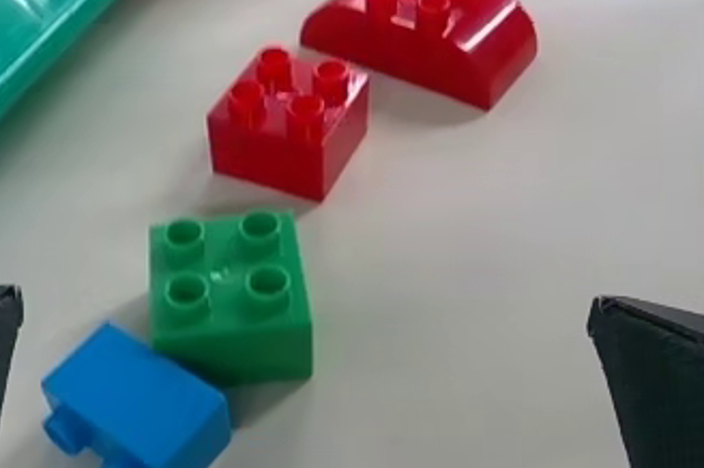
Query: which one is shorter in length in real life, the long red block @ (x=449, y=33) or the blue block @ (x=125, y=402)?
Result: blue block
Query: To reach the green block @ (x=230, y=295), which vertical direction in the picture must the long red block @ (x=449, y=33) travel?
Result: down
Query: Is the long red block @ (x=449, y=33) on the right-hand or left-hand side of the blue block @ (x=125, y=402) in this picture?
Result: right
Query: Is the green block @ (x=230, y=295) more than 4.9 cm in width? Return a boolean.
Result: false
